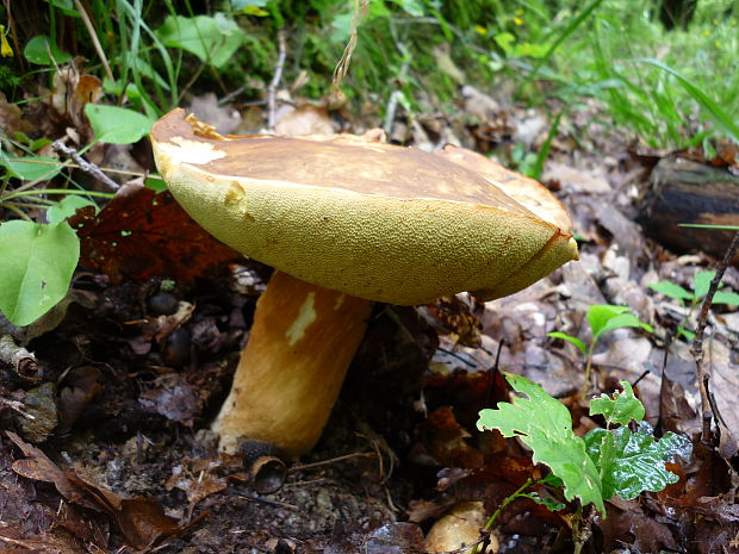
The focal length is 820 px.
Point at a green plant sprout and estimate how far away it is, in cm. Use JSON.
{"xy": [601, 327], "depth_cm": 44.1}
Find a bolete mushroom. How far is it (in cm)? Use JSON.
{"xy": [348, 249], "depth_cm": 28.8}
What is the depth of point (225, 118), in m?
0.526
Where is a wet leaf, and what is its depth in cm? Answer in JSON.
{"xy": [547, 439], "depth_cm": 27.8}
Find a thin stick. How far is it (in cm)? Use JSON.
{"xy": [700, 338], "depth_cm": 34.7}
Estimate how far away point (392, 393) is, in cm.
42.6
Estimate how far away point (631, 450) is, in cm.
29.6
